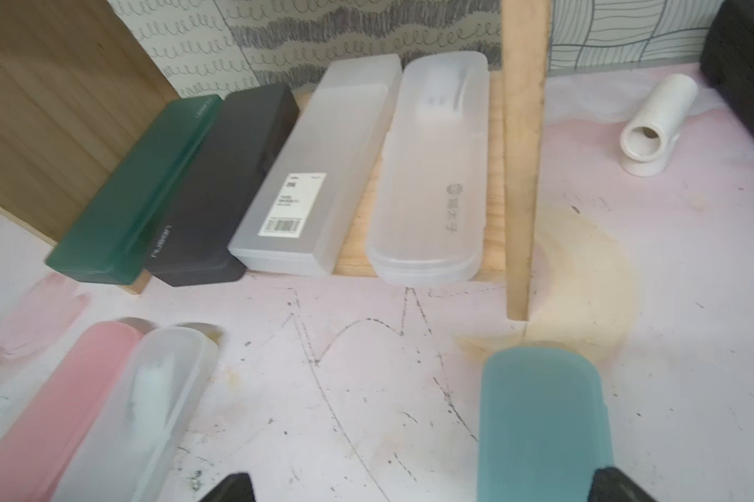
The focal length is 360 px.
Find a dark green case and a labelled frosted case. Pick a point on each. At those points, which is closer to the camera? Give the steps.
Dark green case: pixel (103, 249), depth ≈ 27.7 cm
Labelled frosted case: pixel (424, 241), depth ≈ 22.0 cm
Compare the depths: 22.0 < 27.7
Answer: labelled frosted case
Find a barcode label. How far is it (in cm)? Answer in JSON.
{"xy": [296, 198], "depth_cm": 25.5}
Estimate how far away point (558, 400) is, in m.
0.223
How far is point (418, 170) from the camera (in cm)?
25.3
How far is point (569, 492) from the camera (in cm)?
19.7
